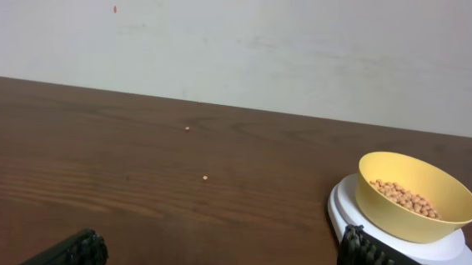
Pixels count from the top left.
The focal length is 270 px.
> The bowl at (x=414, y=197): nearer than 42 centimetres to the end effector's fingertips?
Yes
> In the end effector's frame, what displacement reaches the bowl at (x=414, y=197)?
Right: 23.4 centimetres, then down: 12.6 centimetres, then forward: 20.1 centimetres
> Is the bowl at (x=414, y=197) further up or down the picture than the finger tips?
Up
